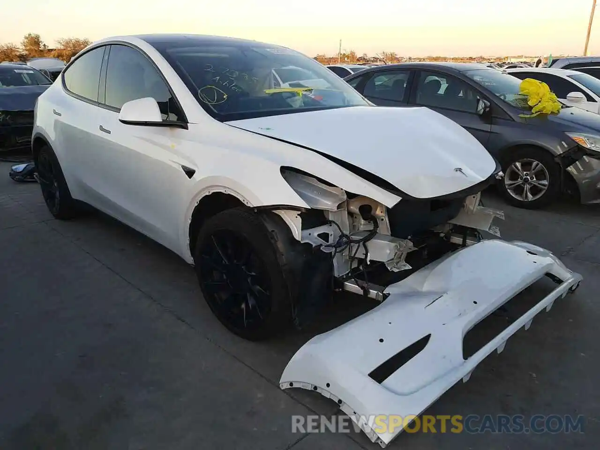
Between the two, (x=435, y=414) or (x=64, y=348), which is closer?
(x=435, y=414)

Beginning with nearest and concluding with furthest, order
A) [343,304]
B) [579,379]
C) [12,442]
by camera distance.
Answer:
[12,442]
[579,379]
[343,304]

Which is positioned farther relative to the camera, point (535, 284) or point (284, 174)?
point (535, 284)

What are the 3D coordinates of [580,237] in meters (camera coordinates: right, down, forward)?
(2.67, 0.12, 4.62)

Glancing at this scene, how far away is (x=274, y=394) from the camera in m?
2.46

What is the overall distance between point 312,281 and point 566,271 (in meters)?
1.79

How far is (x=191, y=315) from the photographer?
10.4ft

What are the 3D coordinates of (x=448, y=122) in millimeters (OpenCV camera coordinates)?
(994, -686, 3246)

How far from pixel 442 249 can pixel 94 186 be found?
110 inches

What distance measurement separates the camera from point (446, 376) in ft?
6.85

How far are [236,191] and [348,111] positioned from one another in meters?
1.05

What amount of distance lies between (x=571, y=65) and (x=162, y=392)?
11483 mm

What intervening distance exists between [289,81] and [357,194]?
4.66 ft

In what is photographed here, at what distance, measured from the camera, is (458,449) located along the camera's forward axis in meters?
2.12

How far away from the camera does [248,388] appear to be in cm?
250

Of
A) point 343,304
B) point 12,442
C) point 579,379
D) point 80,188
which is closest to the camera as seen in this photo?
point 12,442

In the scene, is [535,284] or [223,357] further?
[535,284]

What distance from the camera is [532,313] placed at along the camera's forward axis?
255 centimetres

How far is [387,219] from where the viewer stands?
2.54m

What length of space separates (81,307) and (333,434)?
78.7 inches

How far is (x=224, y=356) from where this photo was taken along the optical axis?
2.76 m

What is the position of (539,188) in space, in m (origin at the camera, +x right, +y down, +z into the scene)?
(2.67, -0.40, 5.40)

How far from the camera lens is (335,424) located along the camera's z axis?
227cm
